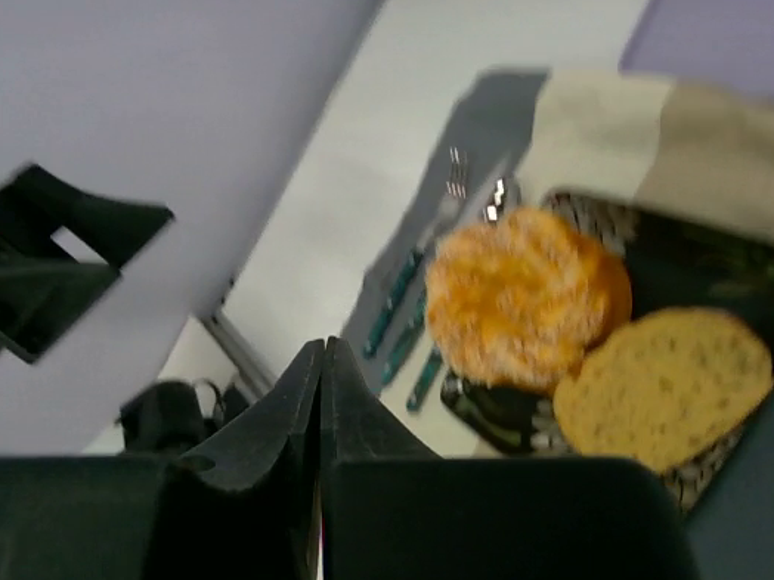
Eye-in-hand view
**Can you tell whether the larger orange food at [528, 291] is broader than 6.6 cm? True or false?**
True

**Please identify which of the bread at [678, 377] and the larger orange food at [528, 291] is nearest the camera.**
bread

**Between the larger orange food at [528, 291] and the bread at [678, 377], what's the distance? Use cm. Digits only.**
9.3

